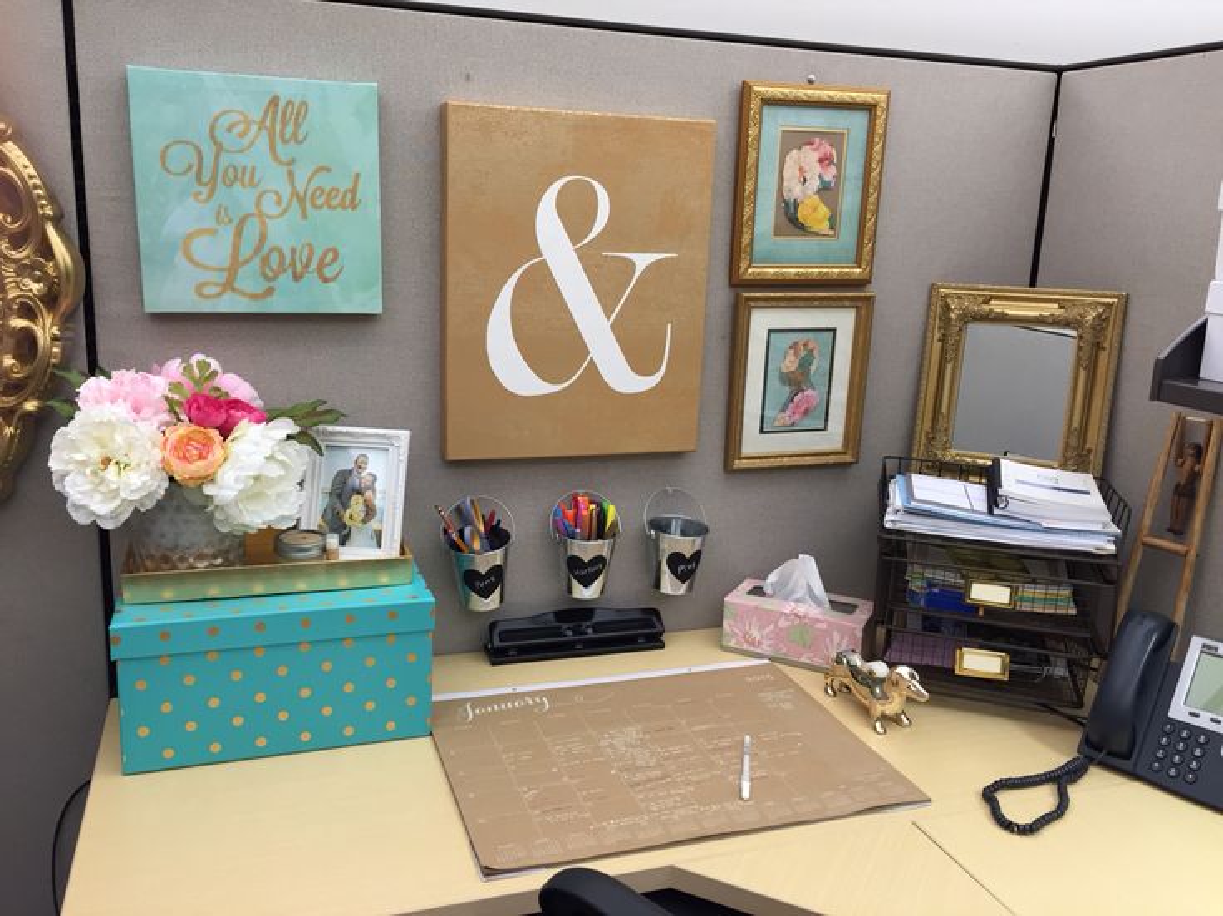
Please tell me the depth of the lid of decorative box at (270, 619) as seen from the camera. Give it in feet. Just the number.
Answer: 6.9
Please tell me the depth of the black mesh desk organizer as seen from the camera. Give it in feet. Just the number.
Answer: 7.7
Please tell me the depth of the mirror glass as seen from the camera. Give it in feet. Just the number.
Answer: 8.5
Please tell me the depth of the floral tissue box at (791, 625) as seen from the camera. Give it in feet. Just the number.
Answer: 8.1
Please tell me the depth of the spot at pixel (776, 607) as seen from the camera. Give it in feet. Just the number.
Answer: 8.2
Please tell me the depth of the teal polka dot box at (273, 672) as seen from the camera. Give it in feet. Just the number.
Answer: 7.0
